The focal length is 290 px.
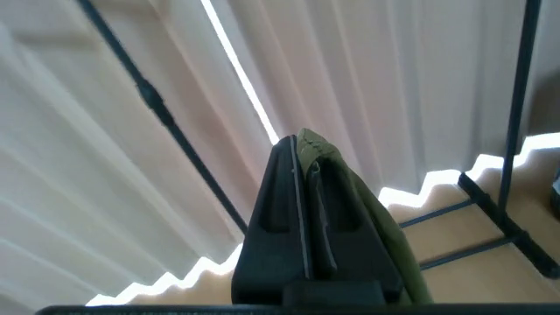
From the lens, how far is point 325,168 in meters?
0.10

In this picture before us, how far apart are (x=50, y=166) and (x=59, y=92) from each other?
0.27m

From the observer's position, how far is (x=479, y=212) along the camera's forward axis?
0.96 meters

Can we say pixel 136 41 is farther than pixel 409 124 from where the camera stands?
No

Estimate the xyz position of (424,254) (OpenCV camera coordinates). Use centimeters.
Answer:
(49.2, 32.2, 93.9)

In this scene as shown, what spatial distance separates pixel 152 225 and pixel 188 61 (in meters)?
0.67

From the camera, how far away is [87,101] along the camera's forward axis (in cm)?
71.3

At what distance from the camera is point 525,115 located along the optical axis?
96.8 cm

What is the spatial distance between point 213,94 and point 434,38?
0.62 metres

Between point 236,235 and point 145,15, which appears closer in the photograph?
point 145,15

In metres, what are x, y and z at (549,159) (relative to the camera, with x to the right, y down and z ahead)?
(0.968, 0.012, 1.003)

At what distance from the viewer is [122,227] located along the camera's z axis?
1.03 metres

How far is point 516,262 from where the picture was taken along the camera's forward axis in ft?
2.71

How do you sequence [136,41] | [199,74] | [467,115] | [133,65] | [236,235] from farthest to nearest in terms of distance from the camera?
[236,235] > [467,115] > [199,74] > [136,41] > [133,65]

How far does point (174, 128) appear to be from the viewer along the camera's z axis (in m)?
0.60

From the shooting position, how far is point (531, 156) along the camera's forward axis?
1.04 meters

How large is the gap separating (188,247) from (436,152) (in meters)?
1.06

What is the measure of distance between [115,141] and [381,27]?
75.7 cm

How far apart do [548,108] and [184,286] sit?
153.4cm

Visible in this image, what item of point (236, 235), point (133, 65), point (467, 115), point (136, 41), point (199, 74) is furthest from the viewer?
point (236, 235)

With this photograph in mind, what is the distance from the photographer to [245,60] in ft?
2.28

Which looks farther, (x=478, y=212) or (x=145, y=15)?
(x=478, y=212)

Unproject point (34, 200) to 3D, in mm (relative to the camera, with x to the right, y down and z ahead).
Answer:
(-765, 142, 915)
